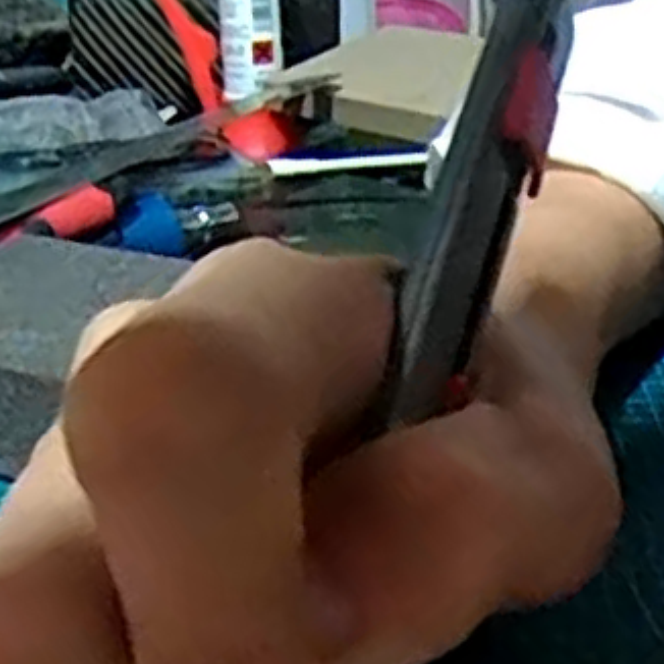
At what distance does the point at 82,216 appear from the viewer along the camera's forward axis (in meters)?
0.34

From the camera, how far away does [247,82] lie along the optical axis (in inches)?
19.40

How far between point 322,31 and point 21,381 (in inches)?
15.96

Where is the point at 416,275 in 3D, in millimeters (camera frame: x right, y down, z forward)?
(10, -7, 148)

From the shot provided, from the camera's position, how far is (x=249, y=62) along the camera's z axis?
19.41 inches

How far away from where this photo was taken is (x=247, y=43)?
49.3cm

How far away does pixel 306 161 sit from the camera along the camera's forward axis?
0.43 metres

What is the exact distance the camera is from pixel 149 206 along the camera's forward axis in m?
0.37

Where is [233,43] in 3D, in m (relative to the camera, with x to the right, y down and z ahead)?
(-0.040, -0.117, 0.494)

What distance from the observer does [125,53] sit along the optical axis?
565mm

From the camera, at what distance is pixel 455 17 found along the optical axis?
165.0cm

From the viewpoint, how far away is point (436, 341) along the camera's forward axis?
0.475ft

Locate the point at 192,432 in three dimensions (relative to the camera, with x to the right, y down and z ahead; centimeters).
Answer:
(-1.1, 0.8, 10.0)
